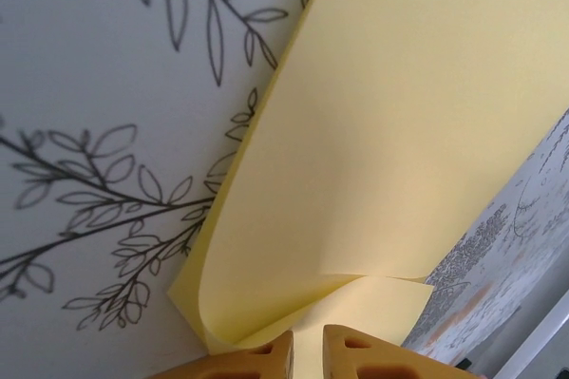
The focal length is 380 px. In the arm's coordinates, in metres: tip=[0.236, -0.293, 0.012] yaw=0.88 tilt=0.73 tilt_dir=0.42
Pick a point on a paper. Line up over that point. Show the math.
Paper: at (416, 89)
Spot straight below the gripper: (301, 338)
Offset right in the picture ≈ 0.030 m
Offset up in the picture ≈ 0.057 m
Picture right, in the arm's axes = (cos(yaw), sin(yaw)) = (cos(0.88), sin(0.88)) = (0.637, 0.771)
Picture up, in the arm's axes = (-sin(yaw), cos(yaw)) = (-0.771, 0.637)
Move = offset right · picture right + offset up · picture up = 0.030 · (0.637, 0.771) + 0.057 · (-0.771, 0.637) = (-0.025, 0.059) m
Target = tip + move = (0.236, -0.293) + (-0.025, 0.059) = (0.211, -0.234) m
Length of the move = √((-0.025)² + 0.059²) = 0.064 m
Lined up to begin with (within 0.02 m)? 0.064 ≥ 0.02, so no
